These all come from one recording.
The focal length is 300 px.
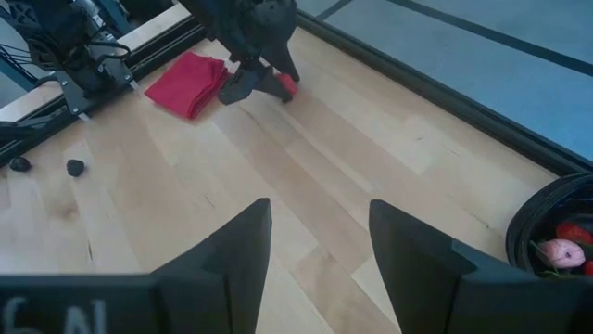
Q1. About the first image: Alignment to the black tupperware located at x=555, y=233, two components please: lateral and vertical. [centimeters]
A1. right: 23.3 centimetres, then down: 10.0 centimetres

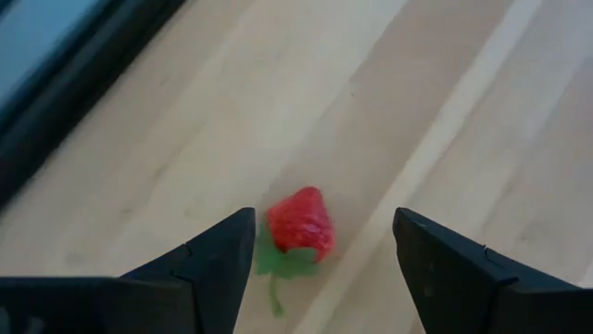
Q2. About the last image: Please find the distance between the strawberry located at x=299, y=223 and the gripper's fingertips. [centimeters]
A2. roughly 1.7 centimetres

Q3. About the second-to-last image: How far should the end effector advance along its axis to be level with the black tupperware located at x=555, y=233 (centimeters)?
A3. roughly 14.4 centimetres

